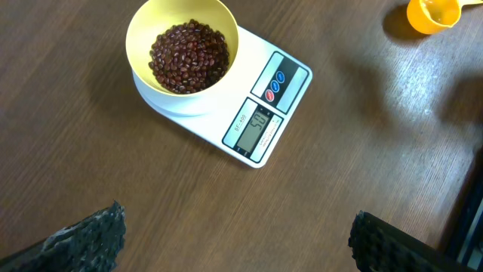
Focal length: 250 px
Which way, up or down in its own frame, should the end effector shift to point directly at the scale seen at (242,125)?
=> It's down in the gripper's frame.
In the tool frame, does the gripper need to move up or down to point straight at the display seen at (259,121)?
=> The gripper should go down.
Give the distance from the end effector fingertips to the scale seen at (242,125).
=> Approximately 22.0 centimetres.
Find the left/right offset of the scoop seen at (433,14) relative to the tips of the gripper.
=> Something like 27.4 centimetres to the right.
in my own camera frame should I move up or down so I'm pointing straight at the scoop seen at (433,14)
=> Up, in the camera frame.
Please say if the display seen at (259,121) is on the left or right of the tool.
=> Right, as far as I can tell.
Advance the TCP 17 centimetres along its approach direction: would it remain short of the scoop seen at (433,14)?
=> yes
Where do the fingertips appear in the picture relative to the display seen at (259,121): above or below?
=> In the picture, the fingertips are below the display seen at (259,121).
